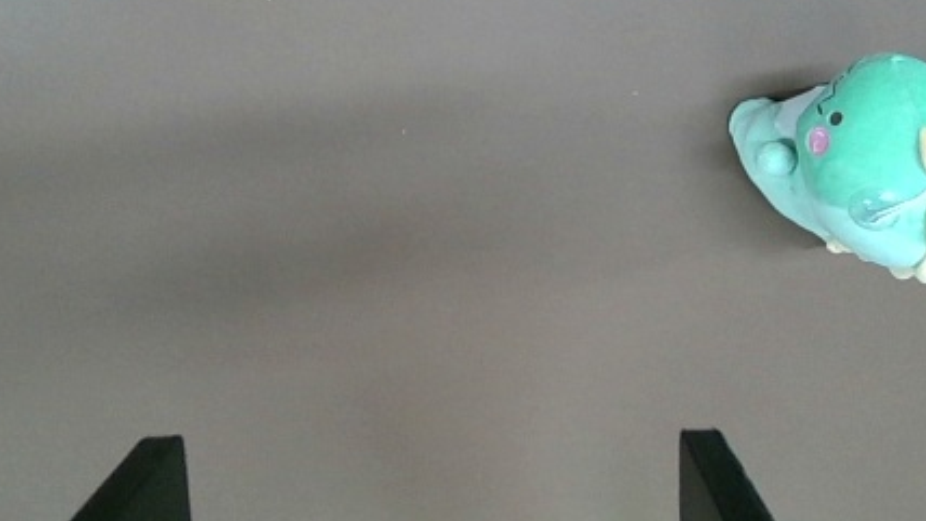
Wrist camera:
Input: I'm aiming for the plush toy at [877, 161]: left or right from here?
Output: right
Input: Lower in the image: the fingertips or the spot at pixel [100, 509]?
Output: the spot at pixel [100, 509]
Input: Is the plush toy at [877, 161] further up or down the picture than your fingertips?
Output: up
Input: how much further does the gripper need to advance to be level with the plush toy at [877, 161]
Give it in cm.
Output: 29
